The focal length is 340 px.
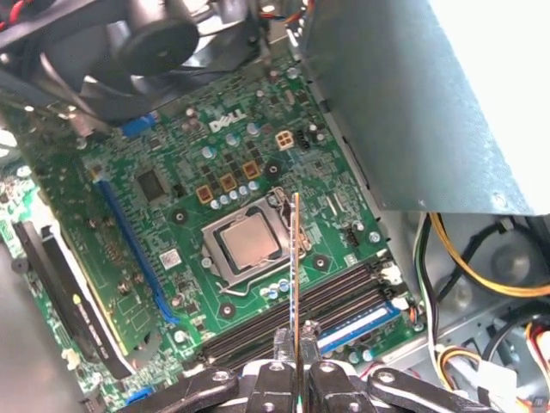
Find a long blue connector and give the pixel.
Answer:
[130, 242]

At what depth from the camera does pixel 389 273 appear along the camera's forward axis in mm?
230

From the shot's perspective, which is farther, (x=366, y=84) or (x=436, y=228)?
(x=436, y=228)

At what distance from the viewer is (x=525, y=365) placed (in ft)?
0.794

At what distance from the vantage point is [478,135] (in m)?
0.114

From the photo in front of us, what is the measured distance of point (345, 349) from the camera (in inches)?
9.48

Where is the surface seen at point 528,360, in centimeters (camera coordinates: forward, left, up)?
(23.6, -17.9, -10.4)

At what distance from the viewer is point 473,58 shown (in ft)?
0.345

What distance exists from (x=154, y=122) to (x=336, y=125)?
13.3 cm

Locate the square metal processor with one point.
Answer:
(250, 242)

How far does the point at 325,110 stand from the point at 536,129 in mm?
164

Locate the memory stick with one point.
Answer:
[296,259]

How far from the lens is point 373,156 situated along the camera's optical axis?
21.8 cm

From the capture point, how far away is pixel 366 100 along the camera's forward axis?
18.6 centimetres

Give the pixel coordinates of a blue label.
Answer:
[360, 321]

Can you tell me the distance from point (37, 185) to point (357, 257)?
201 millimetres

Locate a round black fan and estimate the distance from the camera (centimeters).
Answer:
(164, 35), 13.7 centimeters

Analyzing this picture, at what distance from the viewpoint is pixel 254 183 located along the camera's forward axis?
9.34 inches

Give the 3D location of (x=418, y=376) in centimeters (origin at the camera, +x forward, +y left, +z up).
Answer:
(26.2, -11.2, -12.8)

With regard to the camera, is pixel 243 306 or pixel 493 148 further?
pixel 243 306

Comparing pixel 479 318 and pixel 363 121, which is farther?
pixel 479 318

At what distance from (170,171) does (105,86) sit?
0.084 m
